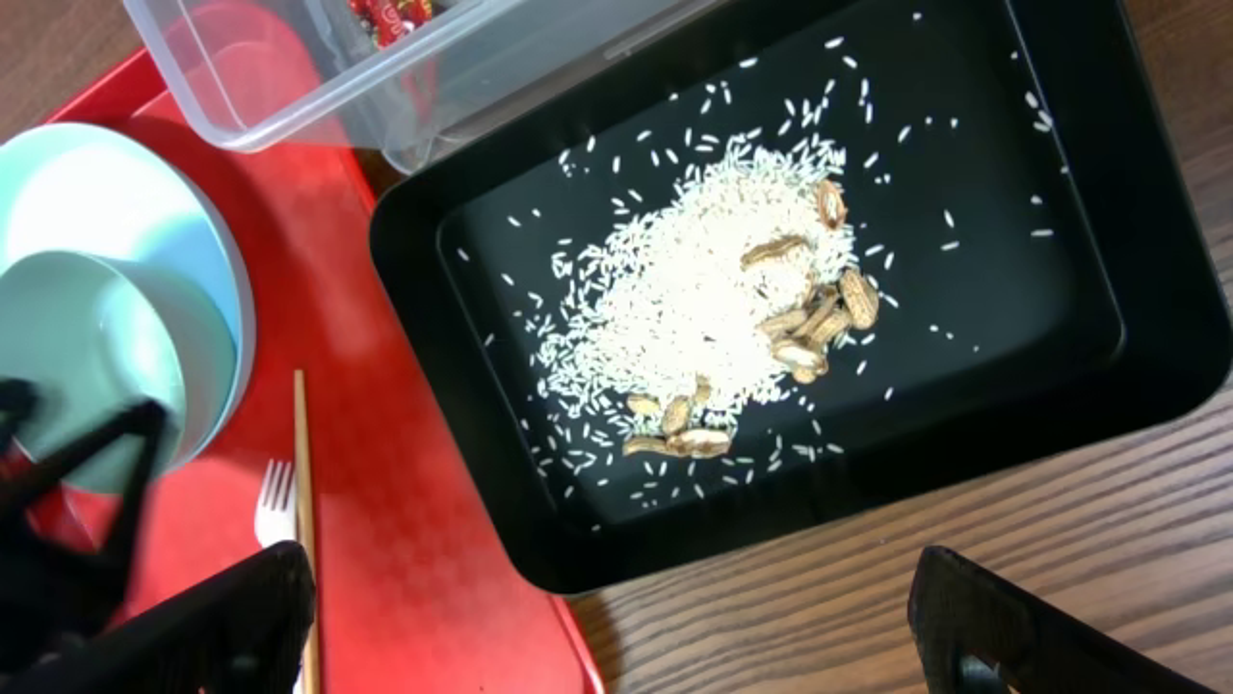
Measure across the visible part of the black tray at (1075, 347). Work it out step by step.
Physical size ≈ 27.3 cm
Edge pixels: (422, 367), (1168, 145)
Size in the image = √((1168 - 422)² + (367 - 145)²) = 778 px
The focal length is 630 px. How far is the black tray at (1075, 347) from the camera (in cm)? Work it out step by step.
Depth = focal length · physical size / size in the image = 630 · 27.3 / 778 = 22.1 cm
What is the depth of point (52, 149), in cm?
31.0
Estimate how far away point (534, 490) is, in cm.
29.7
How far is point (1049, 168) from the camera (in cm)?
23.1
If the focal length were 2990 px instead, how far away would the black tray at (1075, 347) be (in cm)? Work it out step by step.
Depth = focal length · physical size / size in the image = 2990 · 27.3 / 778 = 104.9 cm
